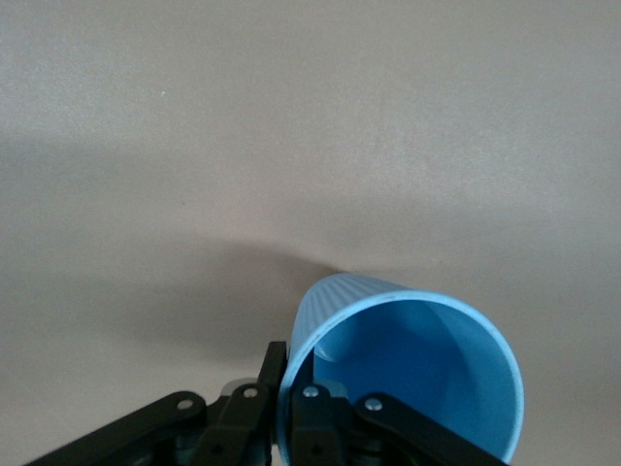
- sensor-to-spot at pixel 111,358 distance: 22.0 centimeters
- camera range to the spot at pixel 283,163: 21.2 centimeters
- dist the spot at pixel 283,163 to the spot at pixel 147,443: 15.1 centimeters
